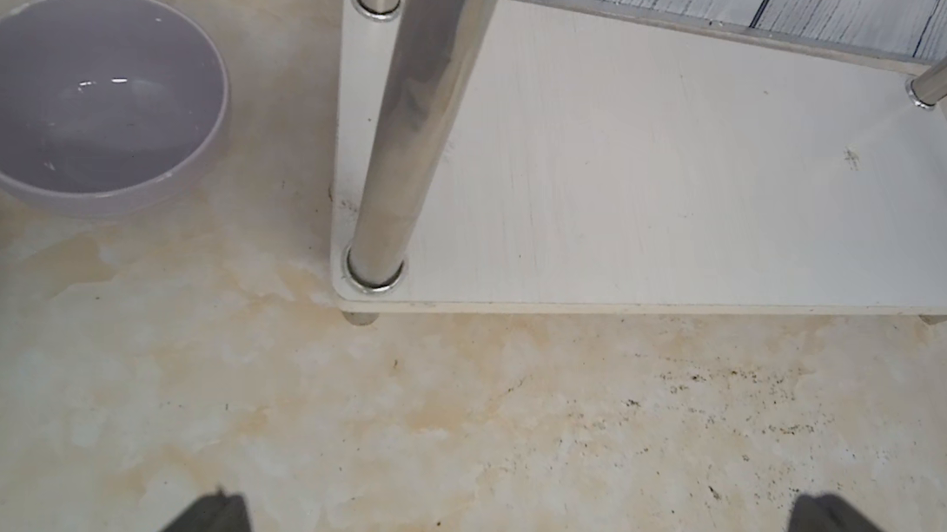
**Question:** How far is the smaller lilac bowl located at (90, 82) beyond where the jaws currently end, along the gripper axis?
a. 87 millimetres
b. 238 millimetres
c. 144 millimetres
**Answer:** b

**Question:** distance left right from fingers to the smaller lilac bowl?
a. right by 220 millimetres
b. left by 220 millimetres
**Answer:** b

